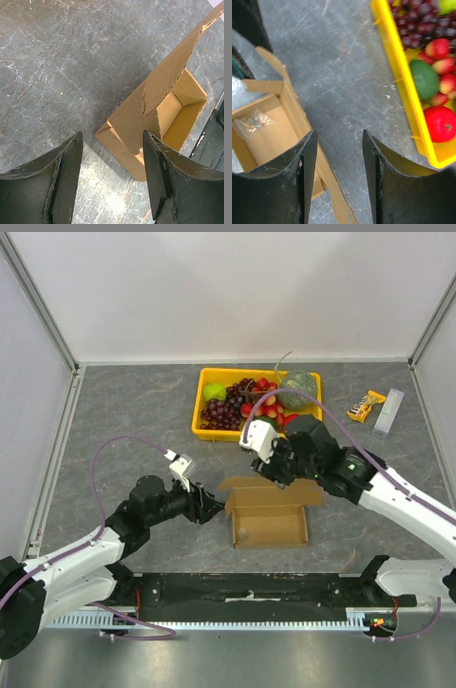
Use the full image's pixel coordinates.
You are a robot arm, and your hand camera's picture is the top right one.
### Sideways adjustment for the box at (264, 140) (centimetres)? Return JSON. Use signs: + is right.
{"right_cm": -13.7}

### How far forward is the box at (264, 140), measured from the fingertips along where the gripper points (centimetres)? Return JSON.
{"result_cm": 9.0}

